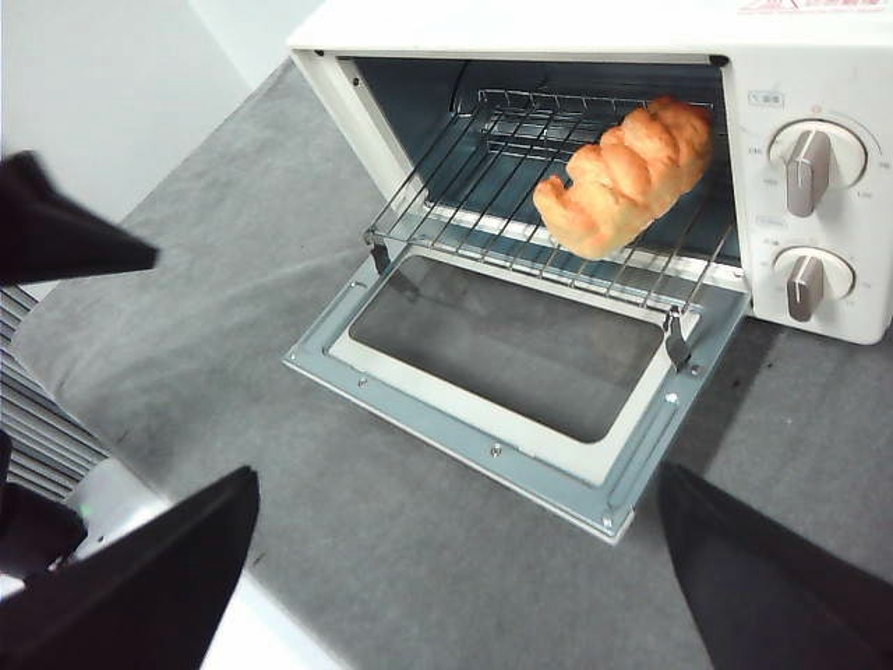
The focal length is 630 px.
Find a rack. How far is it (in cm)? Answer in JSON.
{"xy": [463, 203], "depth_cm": 47.2}
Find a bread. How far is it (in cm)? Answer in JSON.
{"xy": [631, 175], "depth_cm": 34.0}
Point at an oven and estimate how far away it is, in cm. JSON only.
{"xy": [553, 369], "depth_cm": 43.6}
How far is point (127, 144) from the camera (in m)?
1.46
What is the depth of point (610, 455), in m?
0.34
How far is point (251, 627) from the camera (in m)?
0.40
